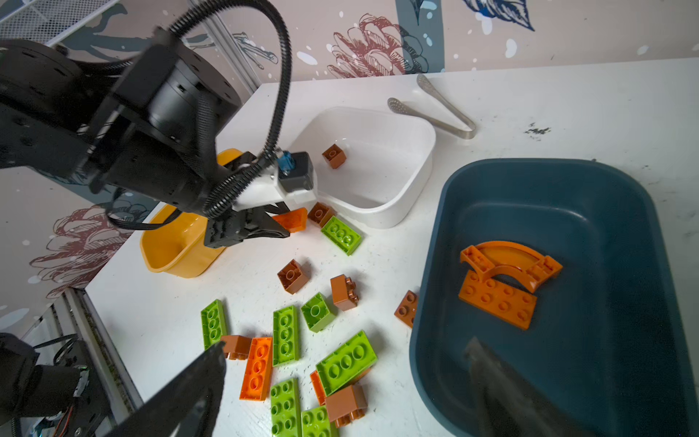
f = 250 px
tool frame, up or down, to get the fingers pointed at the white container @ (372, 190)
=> down
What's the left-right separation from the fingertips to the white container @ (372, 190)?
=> 43 millimetres right
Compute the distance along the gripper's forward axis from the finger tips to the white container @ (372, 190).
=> 311 millimetres
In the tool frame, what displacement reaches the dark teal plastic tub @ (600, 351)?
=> 219 millimetres right, then 106 millimetres down, then 75 millimetres forward
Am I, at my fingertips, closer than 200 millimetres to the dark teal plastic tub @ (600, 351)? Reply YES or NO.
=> NO
